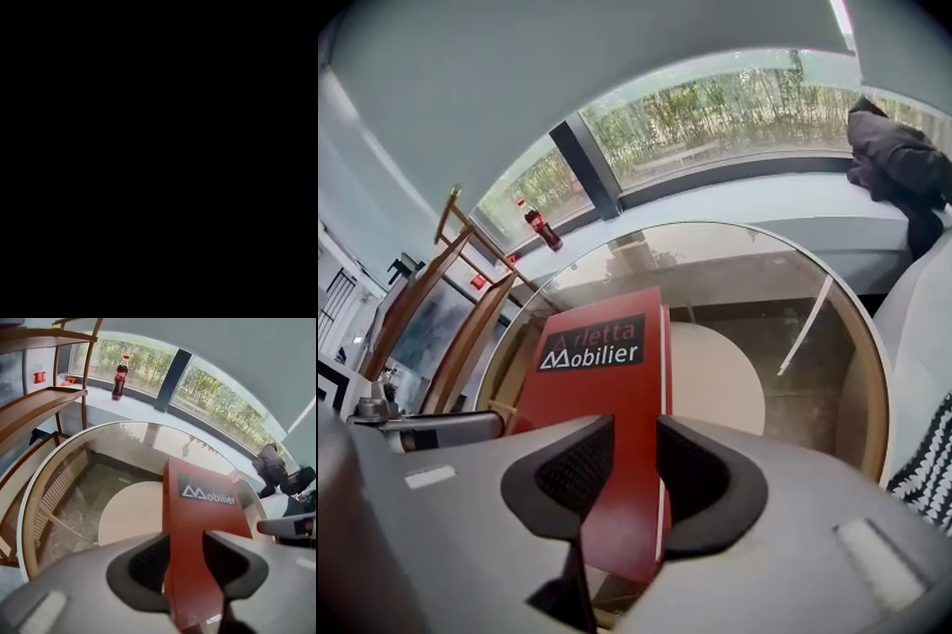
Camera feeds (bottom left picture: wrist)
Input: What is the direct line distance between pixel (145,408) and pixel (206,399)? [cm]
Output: 41.2cm
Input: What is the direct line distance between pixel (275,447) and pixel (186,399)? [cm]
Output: 83.5cm
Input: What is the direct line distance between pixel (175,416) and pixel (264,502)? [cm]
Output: 85.4cm
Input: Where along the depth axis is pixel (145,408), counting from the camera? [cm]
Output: 59.8cm
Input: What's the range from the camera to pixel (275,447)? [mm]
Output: 559mm
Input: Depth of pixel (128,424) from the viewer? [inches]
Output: 12.4in
